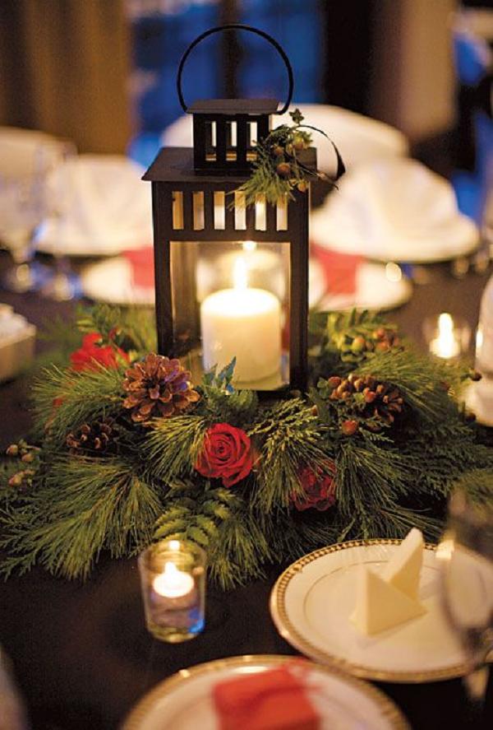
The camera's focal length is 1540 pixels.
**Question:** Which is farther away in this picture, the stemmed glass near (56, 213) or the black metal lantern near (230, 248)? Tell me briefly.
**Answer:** My answer is the stemmed glass.

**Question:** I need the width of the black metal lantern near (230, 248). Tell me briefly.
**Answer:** 0.5ft or so.

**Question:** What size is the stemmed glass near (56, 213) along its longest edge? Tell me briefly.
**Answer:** That's around 0.7ft.

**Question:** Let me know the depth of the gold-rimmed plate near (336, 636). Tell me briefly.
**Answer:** 4.0ft from the camera.

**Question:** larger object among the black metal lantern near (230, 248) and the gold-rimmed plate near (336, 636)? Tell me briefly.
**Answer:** bigger is the black metal lantern

